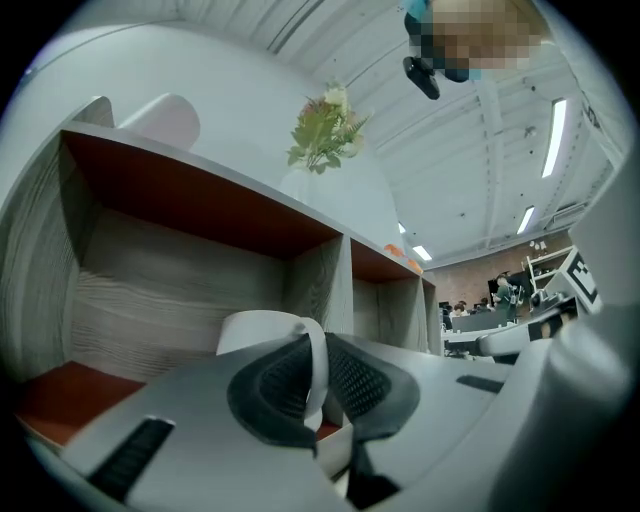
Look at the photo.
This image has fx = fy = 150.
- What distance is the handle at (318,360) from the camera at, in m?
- Roughly 0.10 m.
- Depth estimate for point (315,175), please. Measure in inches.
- That's 15 in.
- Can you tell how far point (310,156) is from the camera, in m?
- 0.23 m from the camera.
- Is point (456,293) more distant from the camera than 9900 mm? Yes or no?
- No
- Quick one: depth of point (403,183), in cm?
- The camera is 203 cm from point (403,183).
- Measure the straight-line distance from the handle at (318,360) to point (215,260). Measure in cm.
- Straight line: 18 cm.
